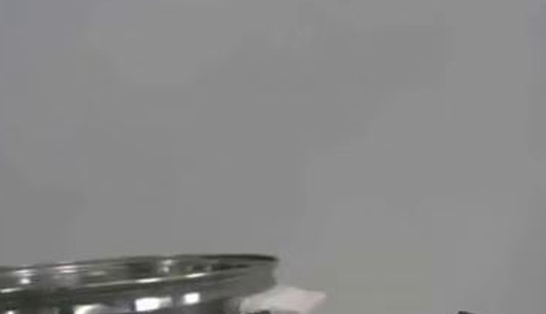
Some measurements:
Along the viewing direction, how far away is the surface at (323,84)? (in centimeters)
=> about 64.0 cm
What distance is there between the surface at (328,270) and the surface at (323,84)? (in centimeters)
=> about 24.7 cm
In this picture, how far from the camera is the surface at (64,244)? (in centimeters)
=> about 70.7 cm
